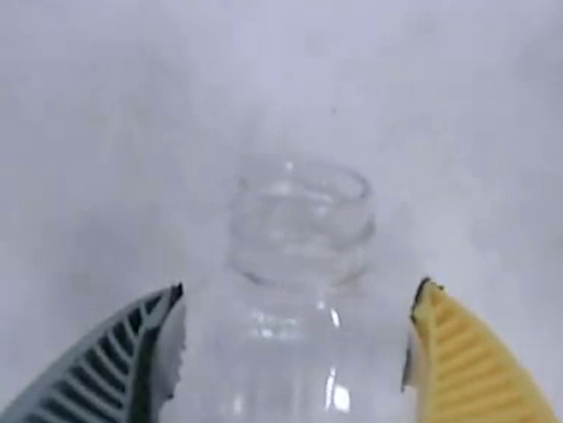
[INFO] camera depth of point <493, 380> (centimetres): 12
[INFO] viewer distance to point <373, 61> (centimetres): 15
[INFO] point <559, 6> camera distance (centimetres): 15
[INFO] camera depth of point <206, 374> (centimetres): 14
[INFO] point <559, 6> to point <373, 61> dist (centimetres): 4
[INFO] point <280, 175> camera range (centimetres): 15
